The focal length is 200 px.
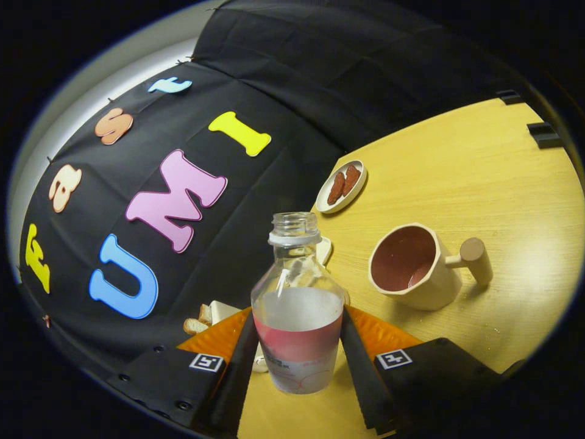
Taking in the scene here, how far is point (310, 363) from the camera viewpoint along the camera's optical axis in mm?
96

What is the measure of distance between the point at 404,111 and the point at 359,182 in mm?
614

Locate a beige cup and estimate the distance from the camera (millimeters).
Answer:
[416, 267], 211 millimeters

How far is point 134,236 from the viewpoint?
1.783 feet

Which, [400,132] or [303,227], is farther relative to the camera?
[400,132]

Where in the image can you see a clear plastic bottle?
(298, 305)

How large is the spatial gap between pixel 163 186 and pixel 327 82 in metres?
0.915

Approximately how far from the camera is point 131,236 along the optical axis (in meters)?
0.536

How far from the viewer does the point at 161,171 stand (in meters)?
0.631

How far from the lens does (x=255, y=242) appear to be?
72.9cm

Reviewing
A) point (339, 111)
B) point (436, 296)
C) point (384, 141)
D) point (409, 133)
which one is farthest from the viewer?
point (339, 111)

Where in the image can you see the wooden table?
(490, 183)

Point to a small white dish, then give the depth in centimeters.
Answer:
(342,186), 62.4 centimeters

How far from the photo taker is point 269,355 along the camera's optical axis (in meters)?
0.103

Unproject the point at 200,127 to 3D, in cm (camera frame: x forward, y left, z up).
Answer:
(73.7, 41.7, 47.7)

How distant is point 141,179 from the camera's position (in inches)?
23.26

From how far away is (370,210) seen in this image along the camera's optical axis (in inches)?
17.55

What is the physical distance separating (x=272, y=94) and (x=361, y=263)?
1.103 metres

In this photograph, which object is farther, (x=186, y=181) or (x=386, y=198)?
(x=186, y=181)

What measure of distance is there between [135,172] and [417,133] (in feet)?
3.301

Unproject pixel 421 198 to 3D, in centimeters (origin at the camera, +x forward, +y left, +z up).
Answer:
(32.4, -24.7, 4.9)
